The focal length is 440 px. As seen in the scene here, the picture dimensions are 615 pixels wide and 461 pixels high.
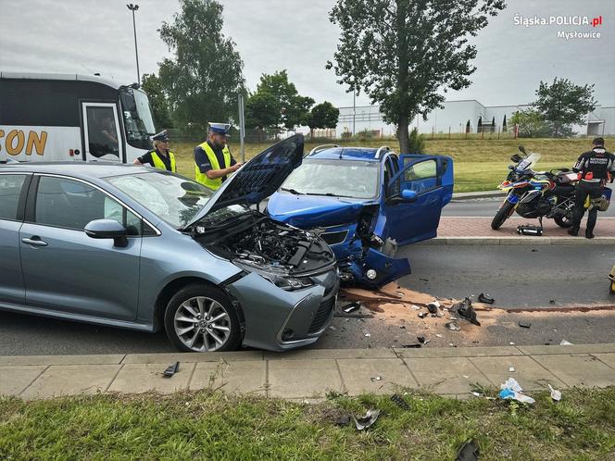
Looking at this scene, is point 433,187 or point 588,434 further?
point 433,187

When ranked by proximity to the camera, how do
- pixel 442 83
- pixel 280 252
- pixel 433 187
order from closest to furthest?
pixel 280 252
pixel 433 187
pixel 442 83

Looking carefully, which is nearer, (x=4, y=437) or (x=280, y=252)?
(x=4, y=437)

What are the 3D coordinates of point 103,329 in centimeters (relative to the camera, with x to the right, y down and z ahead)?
(-196, 95, 422)

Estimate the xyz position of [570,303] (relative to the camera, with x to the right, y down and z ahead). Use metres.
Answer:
(3.12, 0.86, 5.21)

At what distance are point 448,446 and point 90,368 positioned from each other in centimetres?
244

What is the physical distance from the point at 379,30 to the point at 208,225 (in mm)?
24287

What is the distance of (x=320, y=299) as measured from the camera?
3533mm

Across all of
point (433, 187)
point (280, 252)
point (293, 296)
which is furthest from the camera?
point (433, 187)

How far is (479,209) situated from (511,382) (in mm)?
10173

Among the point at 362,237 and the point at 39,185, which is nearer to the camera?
the point at 39,185

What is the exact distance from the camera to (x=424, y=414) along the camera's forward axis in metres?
2.64

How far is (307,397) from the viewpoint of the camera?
2832 mm

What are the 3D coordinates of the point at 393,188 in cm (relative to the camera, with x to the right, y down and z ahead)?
(118, -58, 604)

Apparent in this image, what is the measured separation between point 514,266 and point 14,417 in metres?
6.48

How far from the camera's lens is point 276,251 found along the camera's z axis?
401 centimetres

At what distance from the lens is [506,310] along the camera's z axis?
192 inches

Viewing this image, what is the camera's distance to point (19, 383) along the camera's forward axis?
293 cm

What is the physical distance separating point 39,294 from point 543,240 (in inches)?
317

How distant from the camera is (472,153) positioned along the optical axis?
1692 inches

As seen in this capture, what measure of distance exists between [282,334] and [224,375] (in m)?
0.53

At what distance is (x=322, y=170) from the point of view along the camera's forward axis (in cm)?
666

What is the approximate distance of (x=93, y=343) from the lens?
12.9 ft
